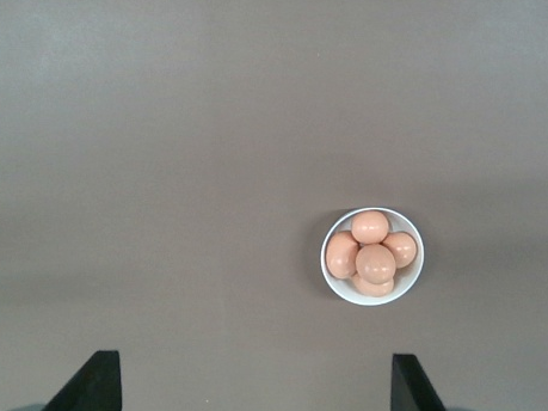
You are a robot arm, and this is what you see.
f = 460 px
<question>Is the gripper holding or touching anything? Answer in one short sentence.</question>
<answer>No, the gripper isn't holding or touching anything.</answer>
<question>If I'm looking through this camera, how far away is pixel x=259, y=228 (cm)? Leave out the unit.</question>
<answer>56.9</answer>
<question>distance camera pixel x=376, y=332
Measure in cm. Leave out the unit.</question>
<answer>59.8</answer>
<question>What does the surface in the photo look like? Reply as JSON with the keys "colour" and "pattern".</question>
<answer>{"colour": "grey", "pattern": "plain"}</answer>
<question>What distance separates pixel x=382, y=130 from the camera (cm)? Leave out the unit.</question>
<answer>53.6</answer>
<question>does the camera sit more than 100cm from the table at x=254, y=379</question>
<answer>No</answer>
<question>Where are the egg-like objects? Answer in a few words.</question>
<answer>In the white bowl</answer>
